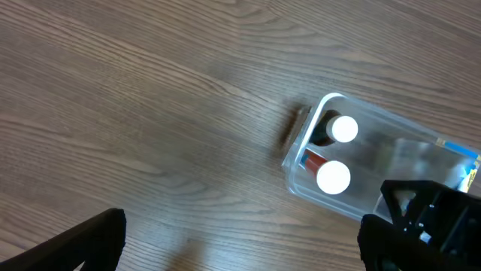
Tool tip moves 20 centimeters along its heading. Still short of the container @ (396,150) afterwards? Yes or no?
Yes.

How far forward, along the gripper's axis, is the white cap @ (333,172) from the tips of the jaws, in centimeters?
13.6 centimeters.

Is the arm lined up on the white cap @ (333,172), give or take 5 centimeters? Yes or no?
No.

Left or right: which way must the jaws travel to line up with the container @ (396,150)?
Right.

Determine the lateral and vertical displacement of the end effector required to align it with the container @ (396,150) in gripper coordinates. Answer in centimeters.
Right 25.3 centimeters, down 12.3 centimeters.

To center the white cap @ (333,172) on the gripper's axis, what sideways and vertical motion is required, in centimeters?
Right 9.4 centimeters, down 6.9 centimeters.

